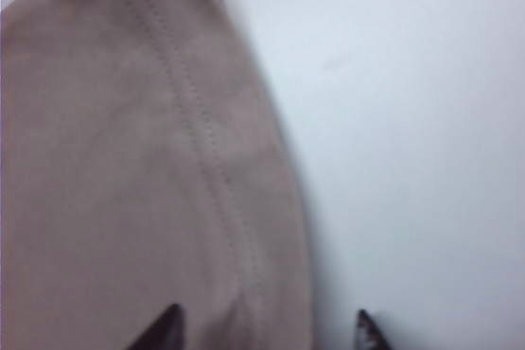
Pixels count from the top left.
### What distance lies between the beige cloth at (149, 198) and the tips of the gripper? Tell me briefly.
The beige cloth at (149, 198) is 61 mm away.

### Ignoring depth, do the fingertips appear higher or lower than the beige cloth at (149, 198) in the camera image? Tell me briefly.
In the camera image, the fingertips appear lower than the beige cloth at (149, 198).

